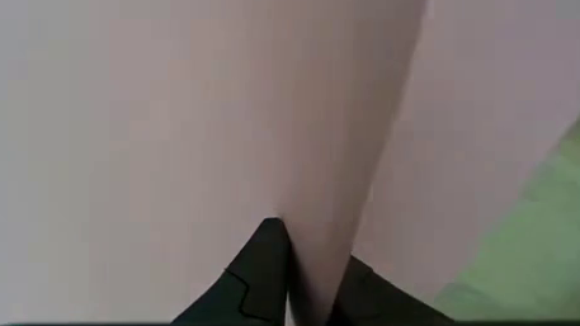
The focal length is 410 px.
**Question:** In terms of distance from the camera, does the surface at (316, 287) exceed the surface at (383, 145)? (yes/no)
**Answer:** No.

**Question:** How far does the camera sit from the surface at (104, 222)? A rough figure will do.
**Answer:** Roughly 172 millimetres.

**Question:** How far away does the surface at (55, 164) sit from the point where this was shot? A rough figure will do.
**Answer:** Roughly 169 millimetres.

